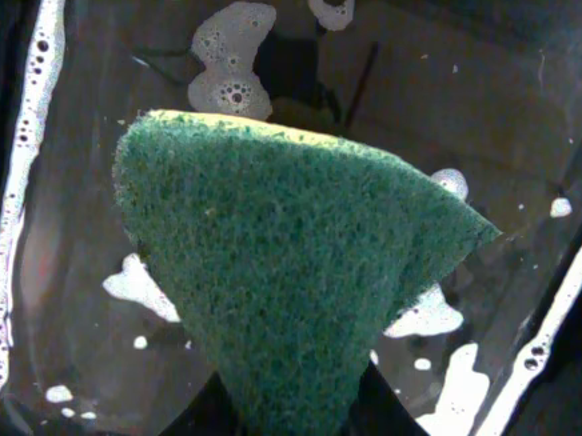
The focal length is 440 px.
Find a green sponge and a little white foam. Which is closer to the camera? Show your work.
Green sponge: pixel (297, 234), depth ≈ 6.6 cm
Little white foam: pixel (130, 284), depth ≈ 13.0 cm
Depths: 6.6 < 13.0
Closer to the camera: green sponge
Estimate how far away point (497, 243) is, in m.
0.140
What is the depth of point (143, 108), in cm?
11.8
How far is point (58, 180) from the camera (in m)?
0.120
